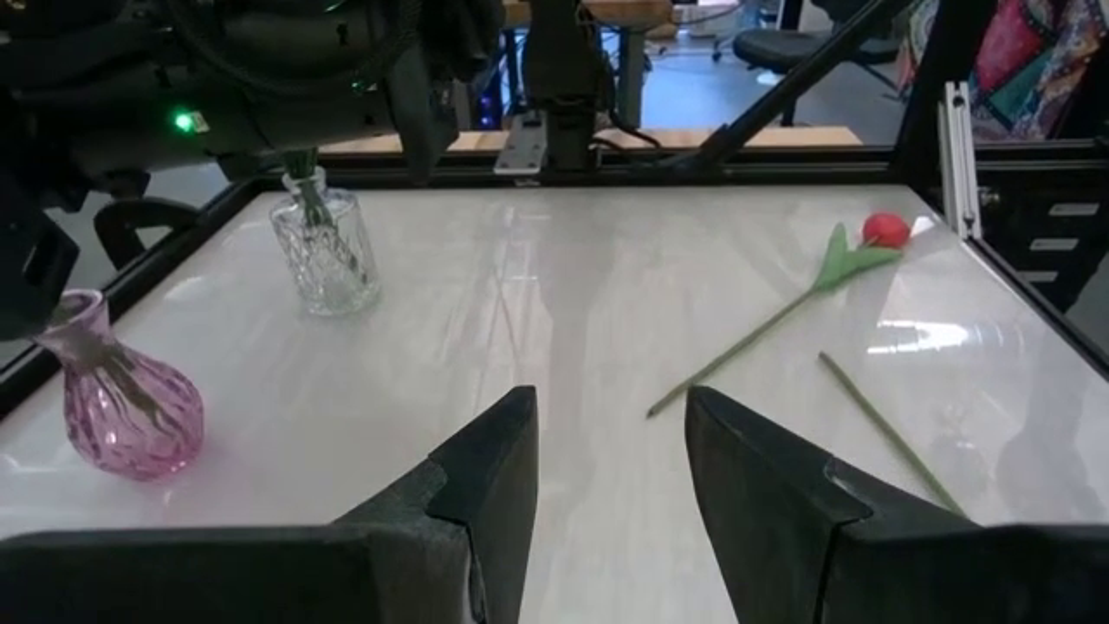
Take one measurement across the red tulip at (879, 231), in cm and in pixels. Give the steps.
Physical size ≈ 3.8 cm
Endpoints: (863, 231), (910, 231)
Size in pixels = 910 - 863 = 47 px
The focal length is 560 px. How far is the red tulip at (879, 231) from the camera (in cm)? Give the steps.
Depth = focal length · physical size / size in pixels = 560 · 3.8 / 47 = 45.3 cm
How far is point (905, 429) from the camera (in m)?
0.334
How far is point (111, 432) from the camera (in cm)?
29.1
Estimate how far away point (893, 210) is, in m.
0.549
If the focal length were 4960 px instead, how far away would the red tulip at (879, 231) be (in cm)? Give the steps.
Depth = focal length · physical size / size in pixels = 4960 · 3.8 / 47 = 401.0 cm
